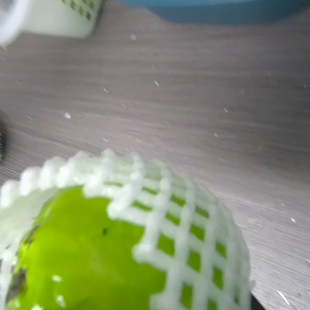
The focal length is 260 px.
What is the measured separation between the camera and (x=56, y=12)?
214 mm

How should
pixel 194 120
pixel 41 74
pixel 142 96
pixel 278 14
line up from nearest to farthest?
1. pixel 278 14
2. pixel 194 120
3. pixel 142 96
4. pixel 41 74

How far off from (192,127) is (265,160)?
6.3cm

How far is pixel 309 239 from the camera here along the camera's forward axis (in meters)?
0.181

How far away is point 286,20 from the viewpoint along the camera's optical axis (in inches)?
7.41

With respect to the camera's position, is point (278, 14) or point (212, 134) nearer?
point (278, 14)

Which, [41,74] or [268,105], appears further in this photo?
[41,74]

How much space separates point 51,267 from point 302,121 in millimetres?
181

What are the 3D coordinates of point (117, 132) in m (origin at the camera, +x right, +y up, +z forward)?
(-0.040, 0.022, 0.268)

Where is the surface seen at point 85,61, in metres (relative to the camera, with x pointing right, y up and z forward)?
(-0.082, 0.103, 0.295)

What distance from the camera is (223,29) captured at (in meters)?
0.212

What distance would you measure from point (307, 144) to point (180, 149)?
0.311 feet

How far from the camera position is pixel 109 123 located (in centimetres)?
27.3

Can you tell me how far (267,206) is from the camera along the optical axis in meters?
0.195

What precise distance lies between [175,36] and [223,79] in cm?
6.0

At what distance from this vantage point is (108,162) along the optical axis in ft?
0.242

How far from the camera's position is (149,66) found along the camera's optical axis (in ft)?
0.813
